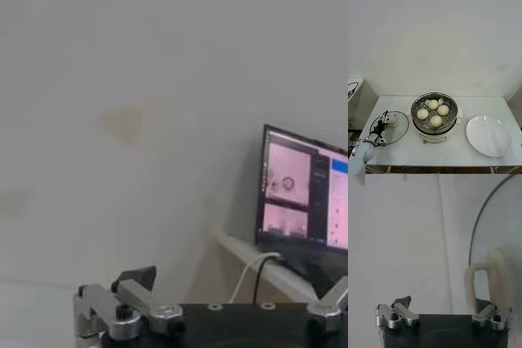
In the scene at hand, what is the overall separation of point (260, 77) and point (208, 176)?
252 millimetres

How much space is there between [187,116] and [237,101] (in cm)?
12.0

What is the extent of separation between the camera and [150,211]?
0.76 m

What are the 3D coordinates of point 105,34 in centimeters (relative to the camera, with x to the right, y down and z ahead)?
(-12.7, -26.5, 72.2)

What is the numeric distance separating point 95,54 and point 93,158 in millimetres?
195

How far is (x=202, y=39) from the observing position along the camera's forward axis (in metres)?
0.77

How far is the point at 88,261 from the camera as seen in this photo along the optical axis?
28.96 inches

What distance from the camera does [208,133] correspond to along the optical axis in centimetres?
78.6

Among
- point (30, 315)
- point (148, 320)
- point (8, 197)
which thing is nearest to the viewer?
point (148, 320)

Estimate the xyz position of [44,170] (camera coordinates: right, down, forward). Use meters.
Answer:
(-0.234, -0.007, 0.707)

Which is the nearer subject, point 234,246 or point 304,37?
point 234,246

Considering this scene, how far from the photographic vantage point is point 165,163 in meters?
0.77

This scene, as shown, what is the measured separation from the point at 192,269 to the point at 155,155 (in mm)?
258

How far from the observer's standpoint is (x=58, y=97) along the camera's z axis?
70.6 cm

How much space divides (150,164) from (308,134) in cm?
38.8

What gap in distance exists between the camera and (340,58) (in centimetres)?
86.2

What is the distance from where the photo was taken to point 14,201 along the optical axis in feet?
2.28

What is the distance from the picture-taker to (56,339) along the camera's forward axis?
1.715 ft

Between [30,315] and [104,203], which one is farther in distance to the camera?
[104,203]

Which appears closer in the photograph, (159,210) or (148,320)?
(148,320)

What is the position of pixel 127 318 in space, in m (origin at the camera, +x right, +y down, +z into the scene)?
(-0.018, 0.057, 0.147)

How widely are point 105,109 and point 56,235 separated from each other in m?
0.26

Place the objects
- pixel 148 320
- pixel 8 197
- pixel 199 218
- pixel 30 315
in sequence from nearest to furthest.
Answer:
pixel 148 320, pixel 30 315, pixel 8 197, pixel 199 218
